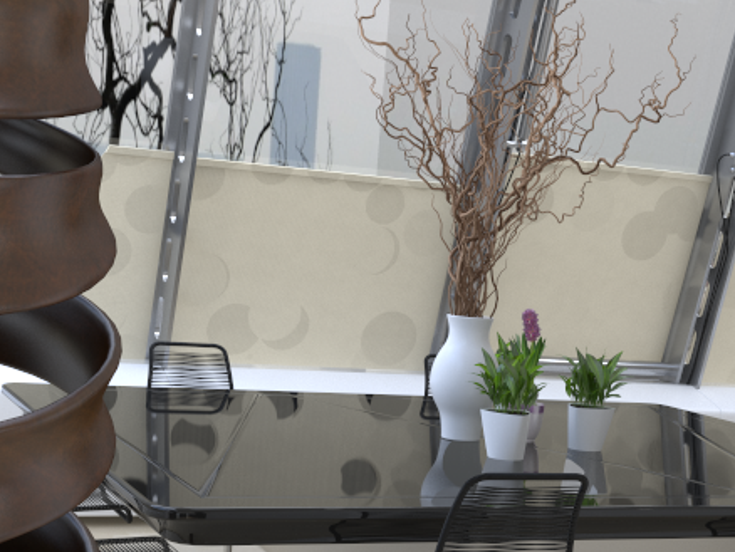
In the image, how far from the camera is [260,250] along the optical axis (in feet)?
24.5

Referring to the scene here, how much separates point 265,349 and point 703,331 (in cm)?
250

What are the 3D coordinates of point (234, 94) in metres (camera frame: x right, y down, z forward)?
(-0.62, -0.85, 7.21)

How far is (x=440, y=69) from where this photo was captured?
24.7 ft

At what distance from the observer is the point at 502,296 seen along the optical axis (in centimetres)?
801

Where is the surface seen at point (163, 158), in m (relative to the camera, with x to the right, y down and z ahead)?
(-0.95, -0.54, 7.12)

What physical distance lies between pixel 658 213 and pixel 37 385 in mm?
3770

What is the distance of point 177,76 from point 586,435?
2.94 m

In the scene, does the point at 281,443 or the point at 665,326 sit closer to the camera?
the point at 281,443

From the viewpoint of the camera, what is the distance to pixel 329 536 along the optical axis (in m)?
3.80

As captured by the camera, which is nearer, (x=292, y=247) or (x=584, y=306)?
(x=292, y=247)

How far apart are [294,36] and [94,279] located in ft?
16.1

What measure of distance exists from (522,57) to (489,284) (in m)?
1.29

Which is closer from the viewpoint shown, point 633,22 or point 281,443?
point 281,443

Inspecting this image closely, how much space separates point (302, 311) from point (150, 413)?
245 centimetres

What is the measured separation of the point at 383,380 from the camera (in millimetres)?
7614

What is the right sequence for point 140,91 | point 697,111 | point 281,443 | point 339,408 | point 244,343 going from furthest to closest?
1. point 697,111
2. point 244,343
3. point 140,91
4. point 339,408
5. point 281,443

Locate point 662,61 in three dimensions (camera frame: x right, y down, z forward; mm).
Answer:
(1568, -1141, 7922)

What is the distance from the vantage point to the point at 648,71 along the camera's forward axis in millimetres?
7912

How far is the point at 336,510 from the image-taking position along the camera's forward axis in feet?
12.2

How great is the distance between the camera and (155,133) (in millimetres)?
7152

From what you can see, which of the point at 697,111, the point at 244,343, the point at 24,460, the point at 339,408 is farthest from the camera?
the point at 697,111

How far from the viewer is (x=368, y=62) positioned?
738cm
